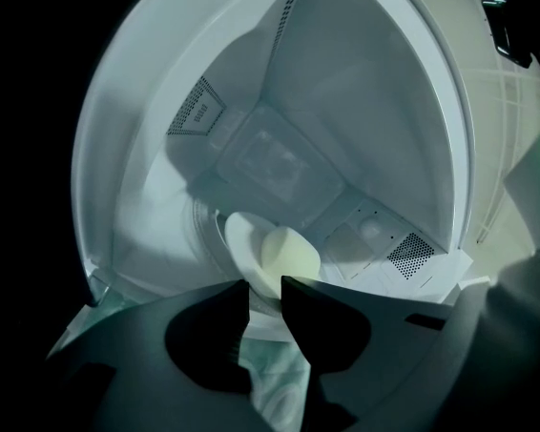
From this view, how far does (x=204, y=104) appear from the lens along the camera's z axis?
0.378 feet

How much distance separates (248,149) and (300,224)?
22.7 cm

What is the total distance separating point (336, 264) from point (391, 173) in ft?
0.600

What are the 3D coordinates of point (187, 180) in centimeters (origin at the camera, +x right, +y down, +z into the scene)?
(-9.6, -4.1, 15.0)

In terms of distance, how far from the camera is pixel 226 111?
182 mm

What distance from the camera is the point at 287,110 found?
213 millimetres

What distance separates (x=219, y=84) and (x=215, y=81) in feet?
0.042

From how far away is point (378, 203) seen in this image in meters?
0.246

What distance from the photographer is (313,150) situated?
287 millimetres

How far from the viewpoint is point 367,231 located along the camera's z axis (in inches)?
9.40

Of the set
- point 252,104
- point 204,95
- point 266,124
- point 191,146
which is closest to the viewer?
point 204,95

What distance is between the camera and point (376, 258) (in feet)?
0.657

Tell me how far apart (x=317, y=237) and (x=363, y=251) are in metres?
0.120

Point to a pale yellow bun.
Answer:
(293, 257)

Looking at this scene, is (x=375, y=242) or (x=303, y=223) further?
(x=303, y=223)

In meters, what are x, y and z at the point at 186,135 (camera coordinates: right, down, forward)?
(-0.089, -0.086, 0.128)

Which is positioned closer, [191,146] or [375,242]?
[191,146]

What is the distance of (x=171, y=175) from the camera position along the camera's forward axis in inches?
4.77

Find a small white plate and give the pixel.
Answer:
(241,240)
